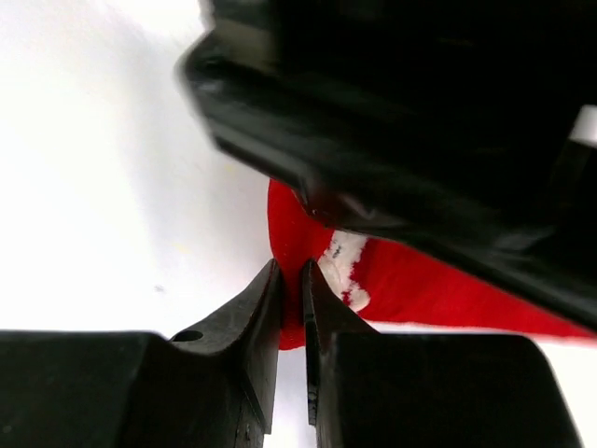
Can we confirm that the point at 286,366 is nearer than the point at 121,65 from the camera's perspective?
No

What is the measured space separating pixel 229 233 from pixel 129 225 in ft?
0.14

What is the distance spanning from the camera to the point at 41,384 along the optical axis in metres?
0.03

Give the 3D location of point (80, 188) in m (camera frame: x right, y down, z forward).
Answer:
(-0.093, -0.014, 0.151)

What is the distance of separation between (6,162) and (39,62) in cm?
4.3

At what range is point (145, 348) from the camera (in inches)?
1.33

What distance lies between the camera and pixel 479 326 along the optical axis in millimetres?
180

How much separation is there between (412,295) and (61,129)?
163mm

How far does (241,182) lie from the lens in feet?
0.51

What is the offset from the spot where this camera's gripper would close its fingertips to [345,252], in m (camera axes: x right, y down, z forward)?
(0.023, -0.005, 0.011)

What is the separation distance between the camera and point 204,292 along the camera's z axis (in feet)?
0.56

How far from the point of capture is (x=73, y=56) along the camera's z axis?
13.4 cm

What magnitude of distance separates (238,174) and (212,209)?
0.02m

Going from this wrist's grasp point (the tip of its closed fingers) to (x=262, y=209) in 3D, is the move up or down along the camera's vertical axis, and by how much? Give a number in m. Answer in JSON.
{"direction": "up", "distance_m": 0.024}

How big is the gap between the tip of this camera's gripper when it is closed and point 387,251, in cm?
4.2

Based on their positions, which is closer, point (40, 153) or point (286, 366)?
point (40, 153)

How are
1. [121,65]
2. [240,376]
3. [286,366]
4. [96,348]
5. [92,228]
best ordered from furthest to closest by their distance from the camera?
[286,366] > [92,228] > [121,65] > [240,376] > [96,348]

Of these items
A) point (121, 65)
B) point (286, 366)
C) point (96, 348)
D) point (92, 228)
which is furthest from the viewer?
point (286, 366)

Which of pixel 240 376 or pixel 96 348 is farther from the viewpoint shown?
pixel 240 376

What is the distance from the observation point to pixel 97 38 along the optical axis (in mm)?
133

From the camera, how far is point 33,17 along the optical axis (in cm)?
12.9

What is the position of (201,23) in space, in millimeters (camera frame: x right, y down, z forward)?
(-38, -72, 133)

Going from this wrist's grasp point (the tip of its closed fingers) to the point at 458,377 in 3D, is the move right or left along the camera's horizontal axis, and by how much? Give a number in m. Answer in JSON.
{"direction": "right", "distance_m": 0.018}

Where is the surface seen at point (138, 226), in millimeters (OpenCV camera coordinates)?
(-72, 2, 158)

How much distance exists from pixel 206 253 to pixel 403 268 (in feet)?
0.29

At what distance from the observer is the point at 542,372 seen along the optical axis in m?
0.03

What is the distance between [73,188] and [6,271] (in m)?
0.05
